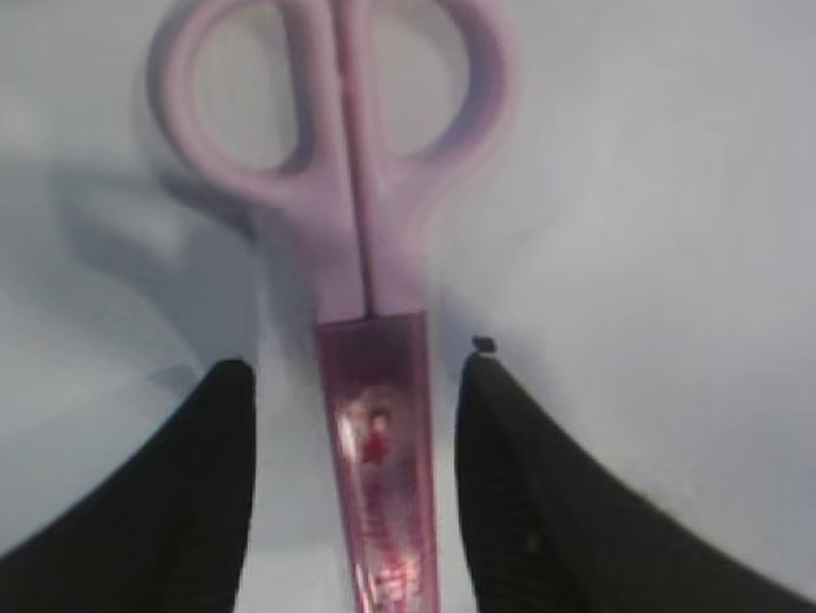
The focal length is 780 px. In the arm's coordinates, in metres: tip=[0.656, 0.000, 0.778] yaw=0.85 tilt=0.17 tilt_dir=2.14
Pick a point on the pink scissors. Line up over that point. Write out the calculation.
Pink scissors: pixel (343, 170)
Spot straight below the gripper: (357, 404)
Offset right in the image: about -0.002 m
Offset up in the image: about 0.037 m
Image right, in the arm's axes = (cos(yaw), sin(yaw)) = (cos(0.85), sin(0.85)) = (0.660, 0.751)
Image up, in the arm's axes = (-sin(yaw), cos(yaw)) = (-0.751, 0.660)
Move = offset right * image right + offset up * image up = -0.002 * (0.660, 0.751) + 0.037 * (-0.751, 0.660) = (-0.029, 0.023) m
Goal = tip + move = (0.656, 0.000) + (-0.029, 0.023) = (0.627, 0.023) m
Length of the move = sqrt((-0.029)^2 + 0.023^2) = 0.037 m
Lined up to begin with (within 0.02 m)? 0.037 >= 0.02, so no
